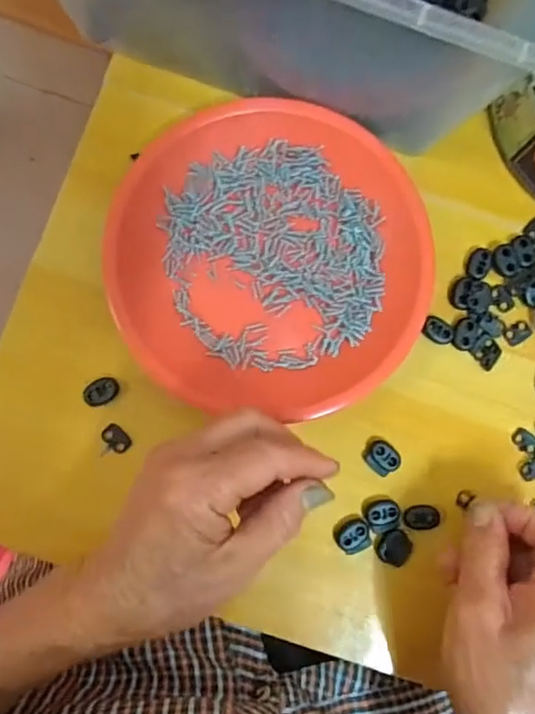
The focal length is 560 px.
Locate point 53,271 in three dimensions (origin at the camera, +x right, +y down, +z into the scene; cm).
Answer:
(-13.4, -5.3, 34.8)

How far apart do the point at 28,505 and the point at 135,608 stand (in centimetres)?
12.2

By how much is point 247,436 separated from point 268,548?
53mm

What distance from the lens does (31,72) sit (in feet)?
3.197

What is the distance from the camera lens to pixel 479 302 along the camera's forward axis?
0.360m

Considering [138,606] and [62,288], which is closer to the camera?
[138,606]

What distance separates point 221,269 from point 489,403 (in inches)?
7.63

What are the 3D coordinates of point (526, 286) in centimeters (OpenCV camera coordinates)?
(16.9, -4.6, 36.4)

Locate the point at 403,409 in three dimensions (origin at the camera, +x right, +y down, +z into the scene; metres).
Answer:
(0.088, 0.034, 0.361)

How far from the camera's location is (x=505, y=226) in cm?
37.6

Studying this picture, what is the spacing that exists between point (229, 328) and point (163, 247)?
66 mm

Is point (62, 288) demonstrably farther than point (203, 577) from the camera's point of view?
Yes

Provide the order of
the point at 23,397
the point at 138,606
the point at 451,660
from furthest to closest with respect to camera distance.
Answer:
1. the point at 23,397
2. the point at 451,660
3. the point at 138,606

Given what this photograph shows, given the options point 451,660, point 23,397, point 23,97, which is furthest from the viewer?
point 23,97

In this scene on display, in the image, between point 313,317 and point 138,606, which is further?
point 313,317

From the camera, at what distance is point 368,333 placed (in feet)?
1.151

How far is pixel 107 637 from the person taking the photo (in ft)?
0.798

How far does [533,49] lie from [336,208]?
5.85 inches

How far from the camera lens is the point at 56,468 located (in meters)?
0.334

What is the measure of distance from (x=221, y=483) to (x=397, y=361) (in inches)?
5.69

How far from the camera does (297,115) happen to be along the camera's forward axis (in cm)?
34.9

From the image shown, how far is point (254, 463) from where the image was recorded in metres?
0.255

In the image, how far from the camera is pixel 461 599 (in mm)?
285
